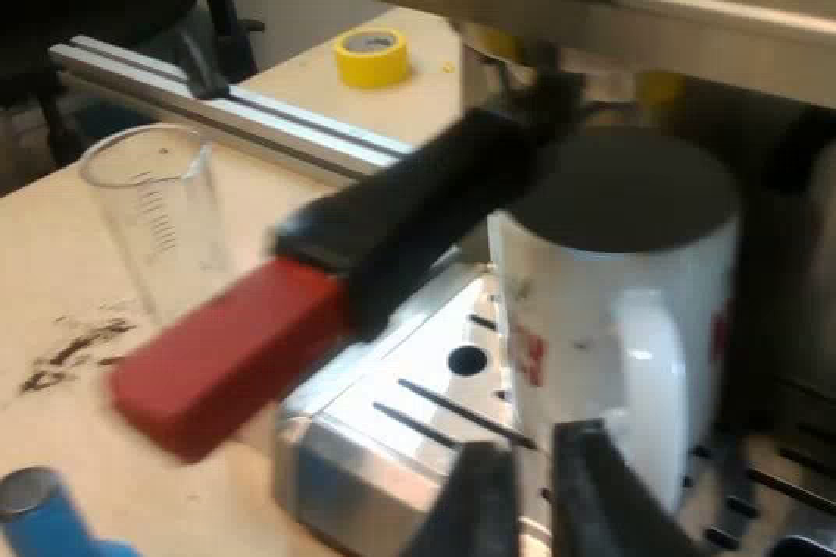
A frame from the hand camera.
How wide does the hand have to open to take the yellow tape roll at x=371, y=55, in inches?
2.3 inches.

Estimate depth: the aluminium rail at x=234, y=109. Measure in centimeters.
65.0 centimeters.

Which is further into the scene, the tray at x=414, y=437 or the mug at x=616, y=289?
The tray.

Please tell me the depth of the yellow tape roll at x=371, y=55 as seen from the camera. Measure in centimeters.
71.8 centimeters.

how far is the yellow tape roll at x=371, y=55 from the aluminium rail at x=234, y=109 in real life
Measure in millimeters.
120 millimeters.

